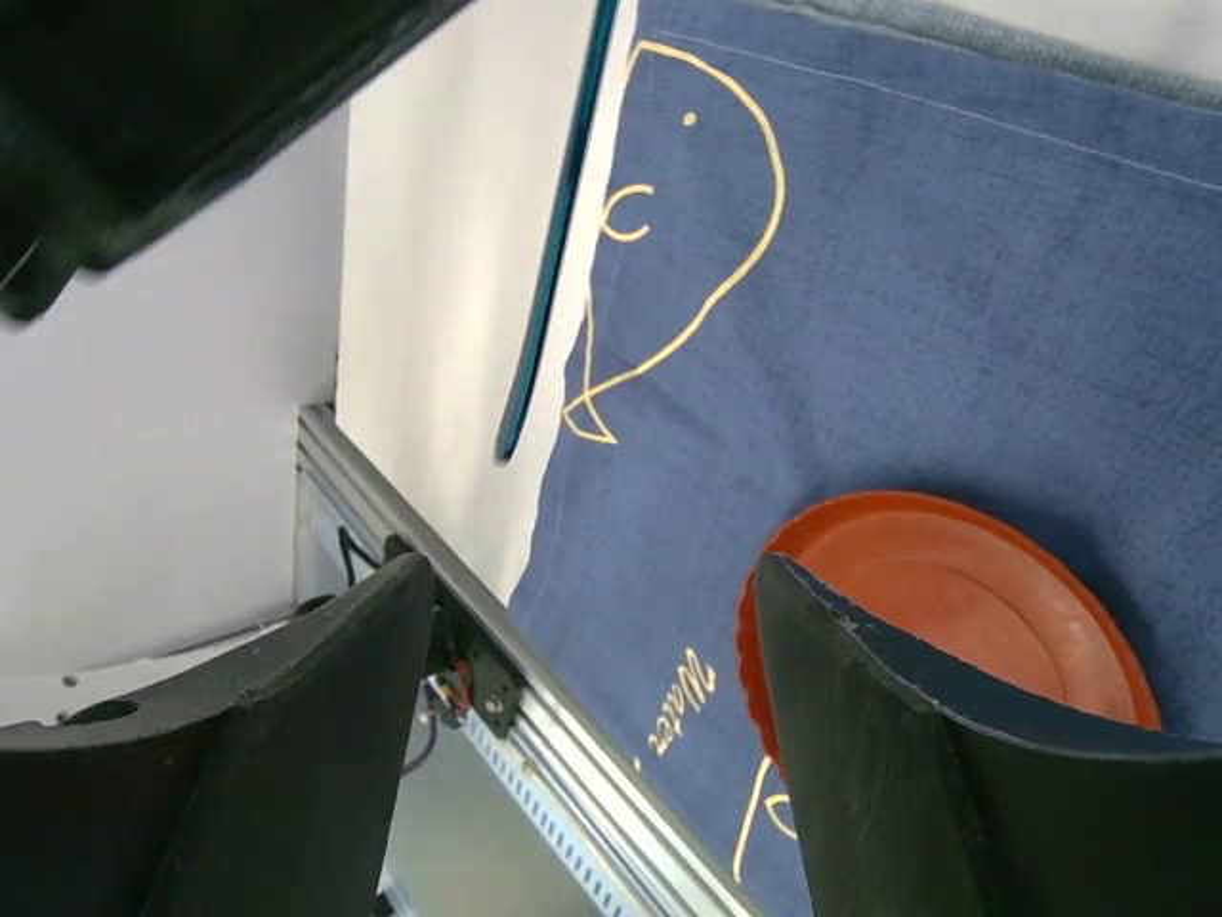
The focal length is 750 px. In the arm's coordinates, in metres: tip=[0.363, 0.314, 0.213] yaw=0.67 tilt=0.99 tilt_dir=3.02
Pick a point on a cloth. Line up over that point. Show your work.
Cloth: at (917, 287)
Spot straight below the gripper: (972, 438)
Offset right in the image ≈ -0.026 m
Offset up in the image ≈ 0.054 m
Image right, in the arm's axes = (cos(yaw), sin(yaw)) = (cos(0.67), sin(0.67)) = (0.784, 0.621)
Image up, in the arm's axes = (-sin(yaw), cos(yaw)) = (-0.621, 0.784)
Move = offset right · image right + offset up · image up = -0.026 · (0.784, 0.621) + 0.054 · (-0.621, 0.784) = (-0.054, 0.026) m
New position = tip + move = (0.363, 0.314) + (-0.054, 0.026) = (0.309, 0.340) m
Distance to move = √((-0.054)² + 0.026²) = 0.060 m
Lined up already (within 0.02 m)? 0.060 ≥ 0.02, so no
